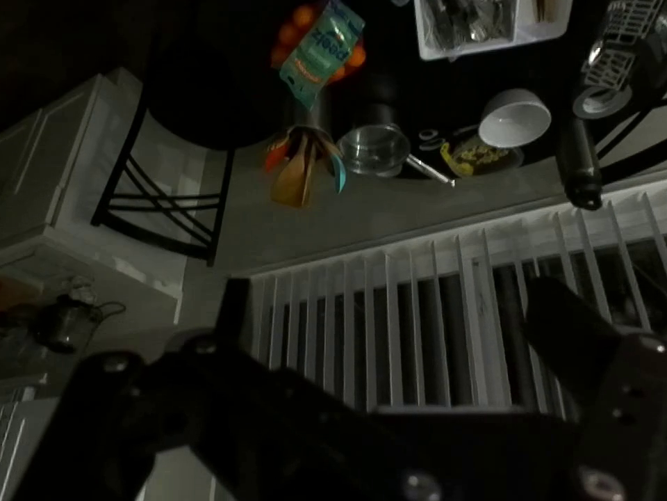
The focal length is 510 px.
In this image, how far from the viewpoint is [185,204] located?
2.07 meters

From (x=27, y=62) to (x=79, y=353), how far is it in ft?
4.43

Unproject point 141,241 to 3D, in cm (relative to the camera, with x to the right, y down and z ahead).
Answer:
(-79.6, -3.6, 206.1)

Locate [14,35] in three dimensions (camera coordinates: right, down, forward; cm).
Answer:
(-132.7, -89.5, 204.1)

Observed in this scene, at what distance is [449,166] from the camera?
62.09 inches

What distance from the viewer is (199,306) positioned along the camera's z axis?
210.8 cm

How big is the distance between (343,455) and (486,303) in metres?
1.70

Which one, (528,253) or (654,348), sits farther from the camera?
(528,253)

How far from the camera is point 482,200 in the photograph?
1.80 metres

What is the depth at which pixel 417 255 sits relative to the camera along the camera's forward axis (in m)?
1.86

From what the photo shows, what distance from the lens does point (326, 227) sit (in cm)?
205.3

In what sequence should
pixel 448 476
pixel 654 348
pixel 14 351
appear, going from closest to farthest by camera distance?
1. pixel 448 476
2. pixel 654 348
3. pixel 14 351

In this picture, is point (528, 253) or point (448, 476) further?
point (528, 253)

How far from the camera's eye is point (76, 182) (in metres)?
1.89

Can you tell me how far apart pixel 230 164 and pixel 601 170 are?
123.5 cm

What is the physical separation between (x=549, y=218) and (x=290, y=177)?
0.95 m

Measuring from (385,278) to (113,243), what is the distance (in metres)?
1.06

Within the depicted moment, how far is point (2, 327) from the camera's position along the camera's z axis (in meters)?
2.53

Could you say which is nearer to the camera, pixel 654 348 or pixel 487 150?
pixel 654 348

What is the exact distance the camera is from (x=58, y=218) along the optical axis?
70.41 inches

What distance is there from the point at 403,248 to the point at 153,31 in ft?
4.34

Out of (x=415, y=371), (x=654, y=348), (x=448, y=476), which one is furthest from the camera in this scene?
(x=415, y=371)

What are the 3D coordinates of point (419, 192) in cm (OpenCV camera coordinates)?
(31.6, -21.6, 192.4)
